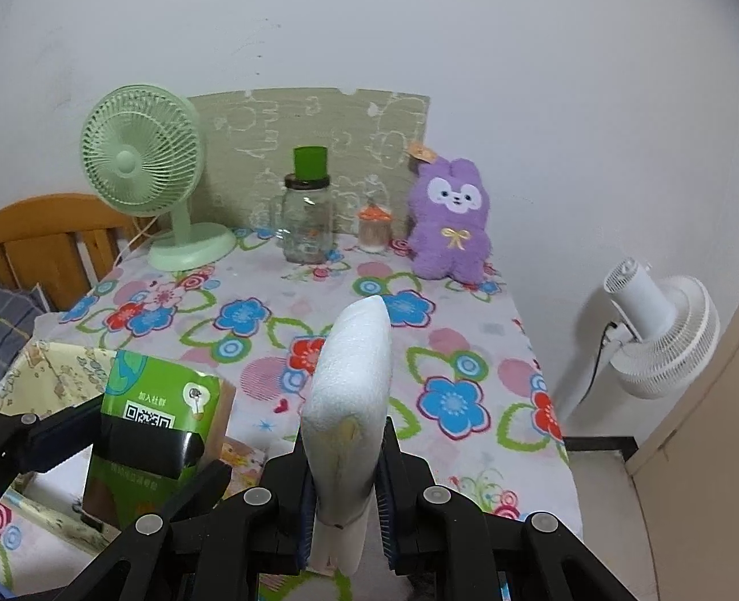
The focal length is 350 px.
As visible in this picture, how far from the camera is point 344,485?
3.18 inches

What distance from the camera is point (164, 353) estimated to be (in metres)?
0.37

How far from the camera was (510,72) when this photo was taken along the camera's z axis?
1.610ft

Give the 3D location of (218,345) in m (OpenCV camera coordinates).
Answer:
(-0.180, 0.051, 0.393)

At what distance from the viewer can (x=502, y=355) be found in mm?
422

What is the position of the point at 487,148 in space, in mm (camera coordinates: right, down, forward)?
(216, -280, 578)

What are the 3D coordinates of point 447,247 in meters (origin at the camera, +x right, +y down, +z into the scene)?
(0.120, -0.083, 0.534)

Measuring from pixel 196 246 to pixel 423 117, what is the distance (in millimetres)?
458

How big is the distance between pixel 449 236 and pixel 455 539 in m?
0.51

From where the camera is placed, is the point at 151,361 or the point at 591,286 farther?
the point at 591,286

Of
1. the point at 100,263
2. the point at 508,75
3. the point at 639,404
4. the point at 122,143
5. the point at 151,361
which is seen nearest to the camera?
the point at 151,361

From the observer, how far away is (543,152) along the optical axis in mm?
566

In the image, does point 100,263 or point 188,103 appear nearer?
point 188,103

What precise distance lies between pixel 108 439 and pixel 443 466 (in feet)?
0.89

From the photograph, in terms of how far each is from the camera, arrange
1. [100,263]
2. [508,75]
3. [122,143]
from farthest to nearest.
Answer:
1. [100,263]
2. [508,75]
3. [122,143]

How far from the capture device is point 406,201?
646 mm

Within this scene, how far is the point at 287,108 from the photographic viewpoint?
1.827 ft

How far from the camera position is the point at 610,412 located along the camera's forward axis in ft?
3.18

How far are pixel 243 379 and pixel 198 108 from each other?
1.755 ft

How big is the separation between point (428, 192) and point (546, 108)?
0.29 m

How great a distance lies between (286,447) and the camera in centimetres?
27.3

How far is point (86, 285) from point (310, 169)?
30.17 inches

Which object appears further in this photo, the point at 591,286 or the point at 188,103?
the point at 591,286
